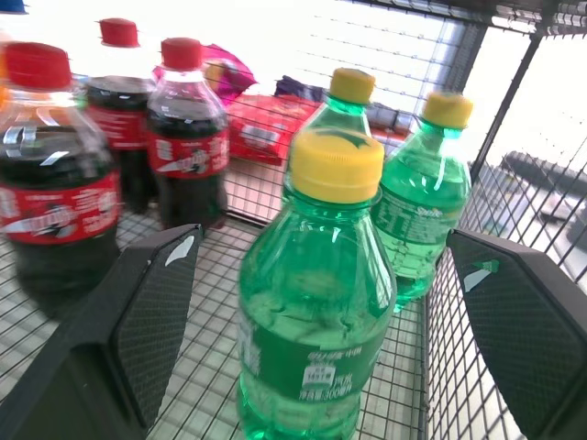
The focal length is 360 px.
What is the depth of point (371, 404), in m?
0.22
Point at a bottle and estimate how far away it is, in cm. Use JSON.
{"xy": [316, 303], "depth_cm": 11.7}
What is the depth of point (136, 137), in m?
0.29
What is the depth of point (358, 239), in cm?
11.8
